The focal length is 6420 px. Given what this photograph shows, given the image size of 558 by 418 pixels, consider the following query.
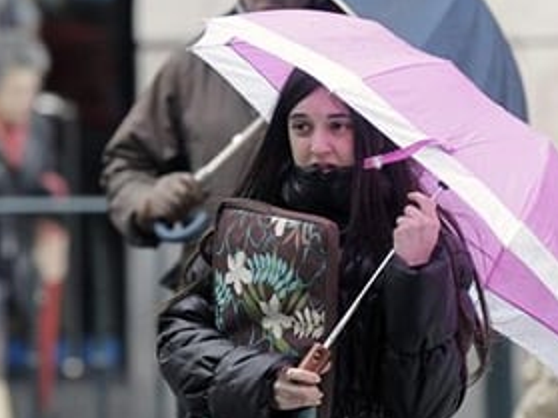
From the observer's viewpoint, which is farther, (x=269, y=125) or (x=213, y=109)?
(x=213, y=109)

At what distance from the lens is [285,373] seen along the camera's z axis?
11131 mm

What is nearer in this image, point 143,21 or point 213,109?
point 213,109

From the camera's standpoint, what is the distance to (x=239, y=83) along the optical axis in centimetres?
1222

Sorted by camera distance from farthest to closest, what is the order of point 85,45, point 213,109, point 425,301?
1. point 85,45
2. point 213,109
3. point 425,301

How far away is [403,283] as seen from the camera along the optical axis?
11.2m

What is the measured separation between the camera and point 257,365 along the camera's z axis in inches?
443

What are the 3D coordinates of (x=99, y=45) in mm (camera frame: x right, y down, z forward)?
(-825, -752, 29446)

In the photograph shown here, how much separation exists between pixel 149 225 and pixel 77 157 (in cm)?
1426

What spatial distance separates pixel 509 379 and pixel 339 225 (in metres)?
11.8

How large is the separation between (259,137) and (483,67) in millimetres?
1217

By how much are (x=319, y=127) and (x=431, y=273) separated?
16.0 inches

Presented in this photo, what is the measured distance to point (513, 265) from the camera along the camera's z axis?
11.5 metres

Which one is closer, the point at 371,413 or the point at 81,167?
the point at 371,413

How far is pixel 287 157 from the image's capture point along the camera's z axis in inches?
461

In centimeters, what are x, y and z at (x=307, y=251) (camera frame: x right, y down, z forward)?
(5, 7, 1131)

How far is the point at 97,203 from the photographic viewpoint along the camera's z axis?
25.0 metres

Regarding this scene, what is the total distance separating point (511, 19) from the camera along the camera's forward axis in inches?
1075

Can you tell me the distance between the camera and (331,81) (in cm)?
1098

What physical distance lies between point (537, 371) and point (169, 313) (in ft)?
18.8

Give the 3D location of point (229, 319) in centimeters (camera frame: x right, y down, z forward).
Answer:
(-9, 20, 1161)

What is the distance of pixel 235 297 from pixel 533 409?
5.96 metres

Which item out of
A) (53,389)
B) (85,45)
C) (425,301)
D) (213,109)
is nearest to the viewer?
(425,301)
